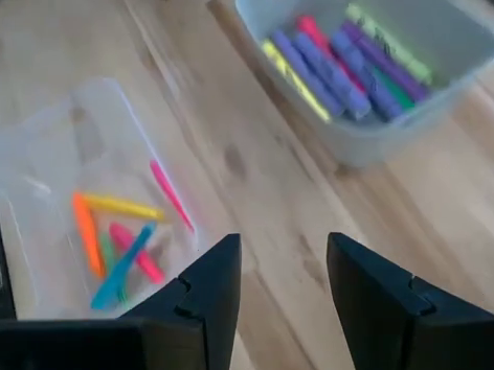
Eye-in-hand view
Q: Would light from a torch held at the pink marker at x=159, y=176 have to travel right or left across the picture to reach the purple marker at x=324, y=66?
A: right
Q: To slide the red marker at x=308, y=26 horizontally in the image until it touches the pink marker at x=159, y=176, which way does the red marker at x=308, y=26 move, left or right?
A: left
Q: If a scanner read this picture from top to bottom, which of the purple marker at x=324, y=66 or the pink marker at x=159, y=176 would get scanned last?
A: the pink marker
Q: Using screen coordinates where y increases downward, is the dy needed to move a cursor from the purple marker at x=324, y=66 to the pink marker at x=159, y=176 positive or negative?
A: positive
